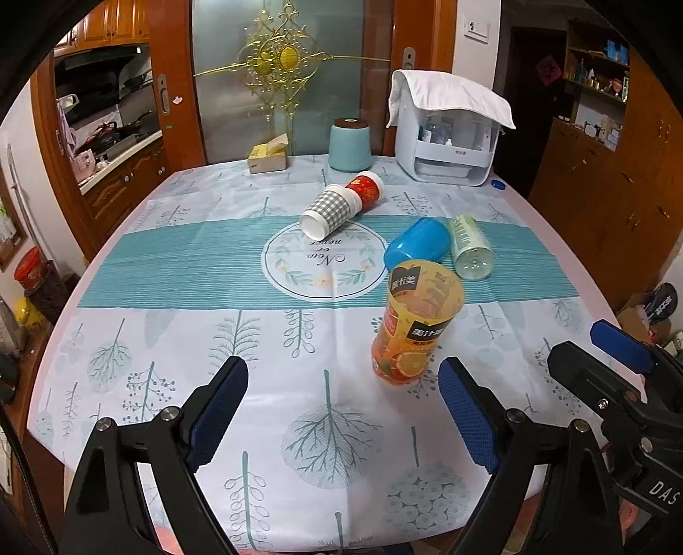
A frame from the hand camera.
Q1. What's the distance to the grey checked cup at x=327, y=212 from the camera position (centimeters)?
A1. 40.8 cm.

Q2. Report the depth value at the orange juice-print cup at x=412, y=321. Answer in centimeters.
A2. 18.9 cm.

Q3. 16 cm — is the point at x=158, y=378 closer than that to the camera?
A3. No.

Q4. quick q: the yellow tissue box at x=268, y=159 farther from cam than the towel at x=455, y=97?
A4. Yes.

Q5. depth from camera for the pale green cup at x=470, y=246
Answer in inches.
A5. 13.7 in.

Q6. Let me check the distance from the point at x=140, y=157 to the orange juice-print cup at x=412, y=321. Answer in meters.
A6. 2.004 m.

